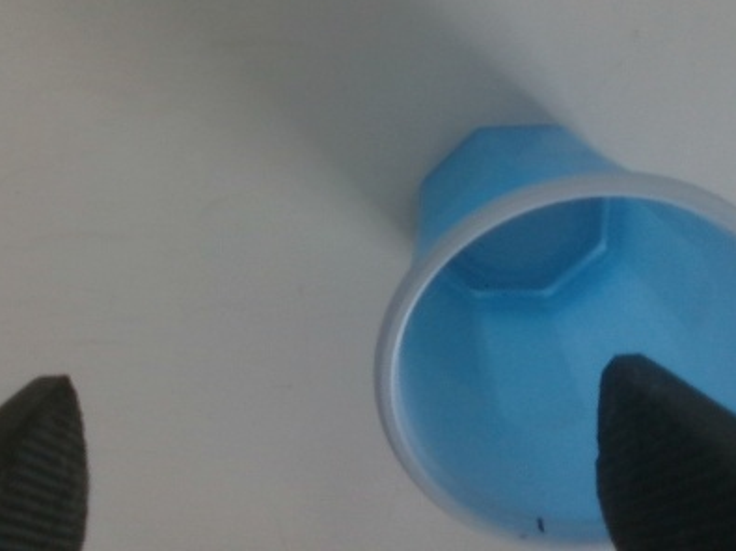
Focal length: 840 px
the cup at x=526, y=345 offset from fingertips along pointing direction = 7.3 centimetres
the cup at x=526, y=345 left or right of hand = right
